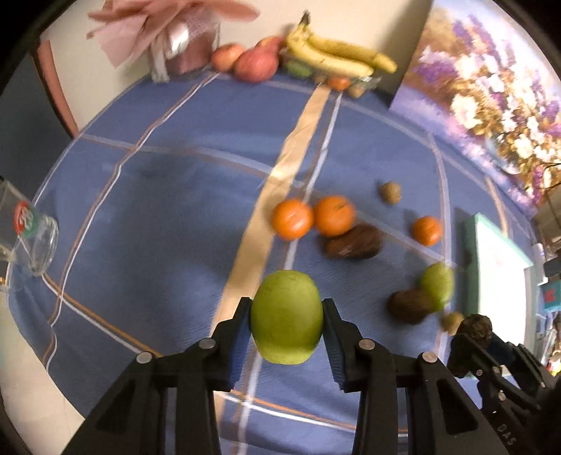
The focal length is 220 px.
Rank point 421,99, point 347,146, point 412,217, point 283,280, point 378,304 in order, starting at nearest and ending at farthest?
point 283,280, point 378,304, point 412,217, point 347,146, point 421,99

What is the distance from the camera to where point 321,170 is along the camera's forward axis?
9.10 inches

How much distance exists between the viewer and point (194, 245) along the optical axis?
0.182 metres

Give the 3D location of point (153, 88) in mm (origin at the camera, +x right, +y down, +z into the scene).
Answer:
(-258, -313, 280)

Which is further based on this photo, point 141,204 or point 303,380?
point 141,204

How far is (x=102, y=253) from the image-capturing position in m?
0.164

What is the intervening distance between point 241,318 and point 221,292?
0.078 m

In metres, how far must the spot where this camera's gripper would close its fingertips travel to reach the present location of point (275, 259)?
0.062

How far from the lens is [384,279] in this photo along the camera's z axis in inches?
7.66

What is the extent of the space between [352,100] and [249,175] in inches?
10.65

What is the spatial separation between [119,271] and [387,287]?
0.860ft

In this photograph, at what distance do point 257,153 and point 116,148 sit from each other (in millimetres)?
212

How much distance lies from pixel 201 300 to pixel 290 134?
218mm

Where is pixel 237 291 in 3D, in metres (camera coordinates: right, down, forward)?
(-0.038, 0.038, 0.173)

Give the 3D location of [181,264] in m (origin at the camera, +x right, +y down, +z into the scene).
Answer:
(-0.089, 0.016, 0.174)

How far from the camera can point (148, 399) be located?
0.046 m

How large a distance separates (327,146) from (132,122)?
0.998ft

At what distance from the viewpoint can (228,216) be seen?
19.6 cm

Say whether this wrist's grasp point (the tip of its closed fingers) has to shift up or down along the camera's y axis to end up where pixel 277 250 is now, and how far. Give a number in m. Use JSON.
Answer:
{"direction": "up", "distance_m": 0.031}

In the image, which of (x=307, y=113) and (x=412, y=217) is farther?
(x=307, y=113)

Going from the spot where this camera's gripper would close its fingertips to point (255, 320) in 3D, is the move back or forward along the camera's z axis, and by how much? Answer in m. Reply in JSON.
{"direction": "back", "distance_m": 0.028}

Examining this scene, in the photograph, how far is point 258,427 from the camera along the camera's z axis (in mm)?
130

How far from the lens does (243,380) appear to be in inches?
5.76

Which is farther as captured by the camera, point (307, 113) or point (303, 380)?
point (307, 113)

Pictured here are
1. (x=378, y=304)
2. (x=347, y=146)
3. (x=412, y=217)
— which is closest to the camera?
(x=378, y=304)

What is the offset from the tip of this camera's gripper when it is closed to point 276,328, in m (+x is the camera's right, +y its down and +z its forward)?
(-0.003, 0.004, -0.034)

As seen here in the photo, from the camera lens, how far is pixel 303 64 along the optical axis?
0.287m
